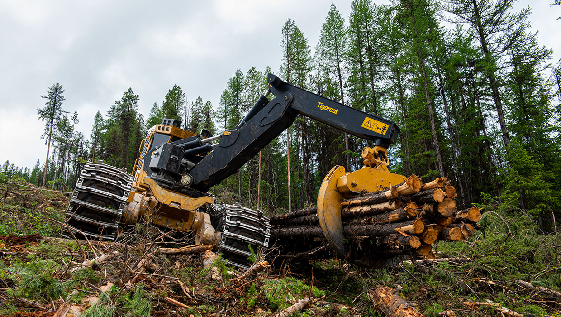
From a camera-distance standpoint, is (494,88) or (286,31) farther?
(286,31)

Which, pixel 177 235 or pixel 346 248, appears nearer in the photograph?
pixel 346 248

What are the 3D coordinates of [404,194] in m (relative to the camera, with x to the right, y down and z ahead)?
(1.52, 0.44, 3.96)

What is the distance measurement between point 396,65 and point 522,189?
8939mm

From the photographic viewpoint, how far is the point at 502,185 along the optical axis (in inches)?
826

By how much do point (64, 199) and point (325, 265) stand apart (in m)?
9.23

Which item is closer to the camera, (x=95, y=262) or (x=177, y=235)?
(x=95, y=262)

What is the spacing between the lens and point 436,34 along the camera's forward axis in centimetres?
2002

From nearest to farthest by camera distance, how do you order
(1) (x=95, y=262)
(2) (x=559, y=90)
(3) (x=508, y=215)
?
(1) (x=95, y=262) < (3) (x=508, y=215) < (2) (x=559, y=90)

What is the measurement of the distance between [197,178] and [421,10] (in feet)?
61.1

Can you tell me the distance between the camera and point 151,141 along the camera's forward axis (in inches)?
304

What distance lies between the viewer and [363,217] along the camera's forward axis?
461 centimetres

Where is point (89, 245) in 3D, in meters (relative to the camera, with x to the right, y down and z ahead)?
(-2.16, 0.98, 3.64)

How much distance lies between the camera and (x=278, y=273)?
6.58 m

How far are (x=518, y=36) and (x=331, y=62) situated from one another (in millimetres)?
10506

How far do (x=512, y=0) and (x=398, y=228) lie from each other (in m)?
19.5

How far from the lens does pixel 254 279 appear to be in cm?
403

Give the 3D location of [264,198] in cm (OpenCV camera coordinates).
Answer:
(-132, 328, 2645)

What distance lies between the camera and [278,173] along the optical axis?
35.3m

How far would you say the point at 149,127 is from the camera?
42531 mm

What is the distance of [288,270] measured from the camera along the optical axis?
5.30 m

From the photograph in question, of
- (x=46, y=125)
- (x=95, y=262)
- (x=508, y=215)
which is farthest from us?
(x=46, y=125)

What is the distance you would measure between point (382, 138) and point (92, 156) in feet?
161
